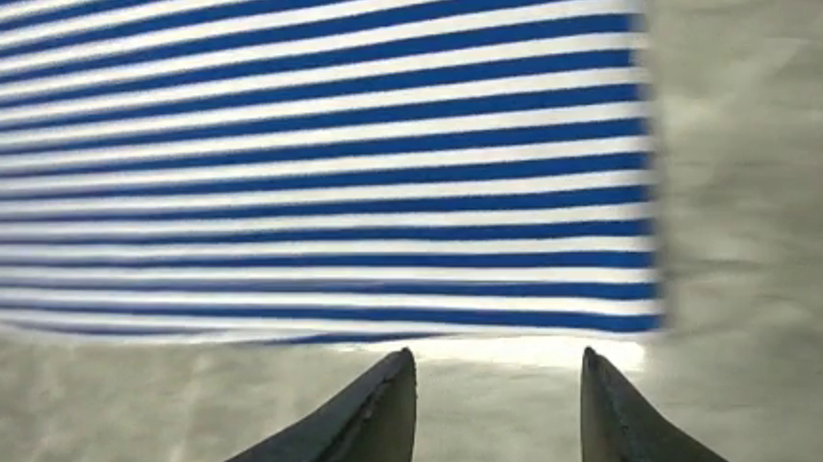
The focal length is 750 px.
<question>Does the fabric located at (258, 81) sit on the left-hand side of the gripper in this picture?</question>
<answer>Yes</answer>
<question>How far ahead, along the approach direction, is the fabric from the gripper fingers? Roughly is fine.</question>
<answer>Around 14 cm</answer>
